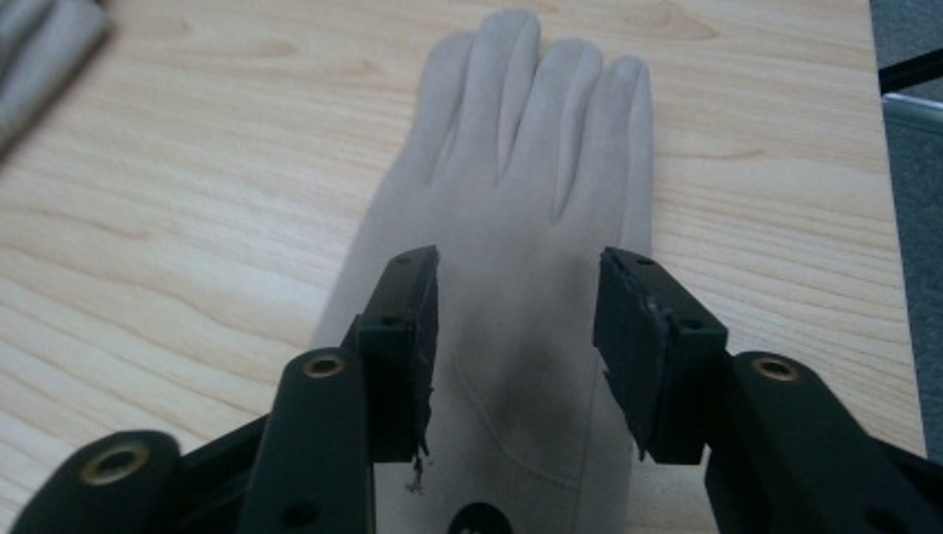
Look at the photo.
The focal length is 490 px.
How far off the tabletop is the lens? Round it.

Roughly 0.13 metres

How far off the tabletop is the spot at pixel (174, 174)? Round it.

Roughly 0.00 metres

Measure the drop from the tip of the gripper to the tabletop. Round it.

Roughly 0.03 metres

